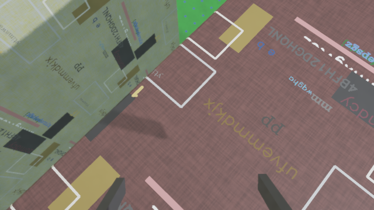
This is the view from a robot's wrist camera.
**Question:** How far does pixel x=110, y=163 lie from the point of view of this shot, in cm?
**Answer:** 20

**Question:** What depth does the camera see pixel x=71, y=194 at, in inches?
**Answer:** 8

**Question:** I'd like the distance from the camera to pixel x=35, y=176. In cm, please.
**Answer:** 73

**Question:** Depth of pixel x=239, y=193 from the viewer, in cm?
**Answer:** 19

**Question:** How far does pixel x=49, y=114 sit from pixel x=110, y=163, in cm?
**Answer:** 47

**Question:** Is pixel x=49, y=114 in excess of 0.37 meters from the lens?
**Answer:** yep

